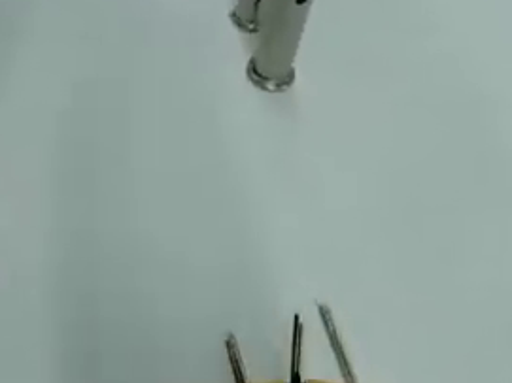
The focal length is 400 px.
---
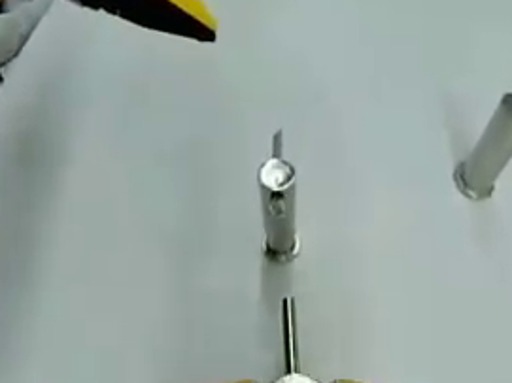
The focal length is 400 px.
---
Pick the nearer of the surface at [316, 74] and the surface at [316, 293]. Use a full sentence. Weighing the surface at [316, 74] against the surface at [316, 293] for camera distance, the nearer is the surface at [316, 293].
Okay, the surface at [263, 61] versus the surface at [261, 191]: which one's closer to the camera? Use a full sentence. Of the surface at [263, 61] and the surface at [261, 191], nearest the camera position is the surface at [261, 191].
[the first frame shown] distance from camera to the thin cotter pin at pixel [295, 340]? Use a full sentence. The camera is separated from the thin cotter pin at pixel [295, 340] by 15.2 centimetres.
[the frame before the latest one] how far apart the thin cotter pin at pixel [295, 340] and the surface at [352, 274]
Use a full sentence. The 3D distance between the thin cotter pin at pixel [295, 340] and the surface at [352, 274] comes to 4.0 centimetres.
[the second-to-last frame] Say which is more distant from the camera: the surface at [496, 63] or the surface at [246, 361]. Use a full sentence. Checking the surface at [496, 63] against the surface at [246, 361], the farther from the camera turns out to be the surface at [496, 63].
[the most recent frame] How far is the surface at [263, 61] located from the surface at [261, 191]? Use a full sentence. Going straight from the surface at [263, 61] to the surface at [261, 191] covers 15.3 centimetres.
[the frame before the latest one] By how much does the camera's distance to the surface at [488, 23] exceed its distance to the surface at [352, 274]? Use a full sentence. Relative to the surface at [352, 274], the surface at [488, 23] is further back by 11.4 centimetres.
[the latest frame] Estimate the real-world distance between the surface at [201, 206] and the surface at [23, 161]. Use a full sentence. The segment joining the surface at [201, 206] and the surface at [23, 161] has a length of 13.6 centimetres.
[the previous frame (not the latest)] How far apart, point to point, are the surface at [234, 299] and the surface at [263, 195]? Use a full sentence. The segment joining the surface at [234, 299] and the surface at [263, 195] has a length of 4.9 centimetres.
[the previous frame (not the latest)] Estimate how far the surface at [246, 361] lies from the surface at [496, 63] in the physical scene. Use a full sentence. The surface at [496, 63] and the surface at [246, 361] sit about 27.7 centimetres from each other.
